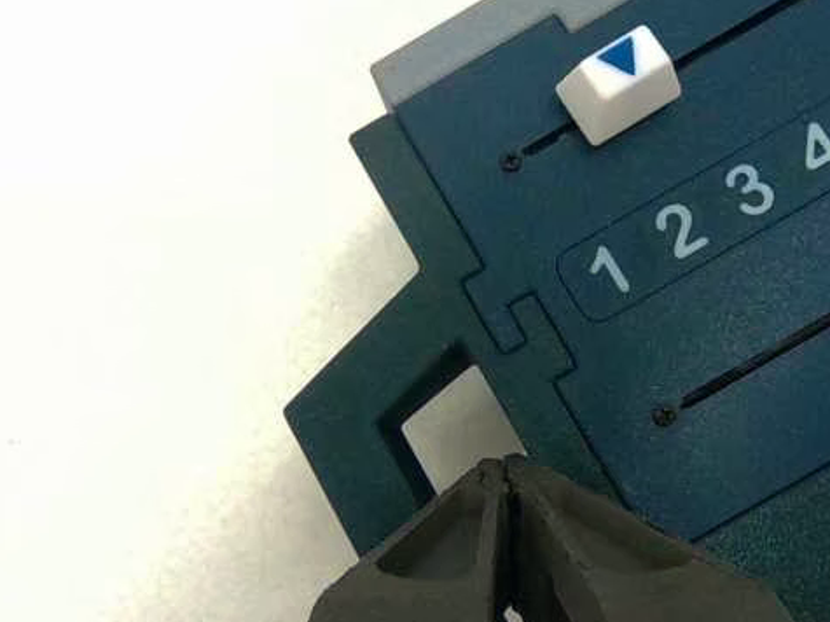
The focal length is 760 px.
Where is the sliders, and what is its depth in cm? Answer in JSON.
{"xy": [615, 82], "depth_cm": 13.2}
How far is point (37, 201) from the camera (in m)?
0.239
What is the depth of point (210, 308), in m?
0.230
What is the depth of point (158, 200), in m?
0.236
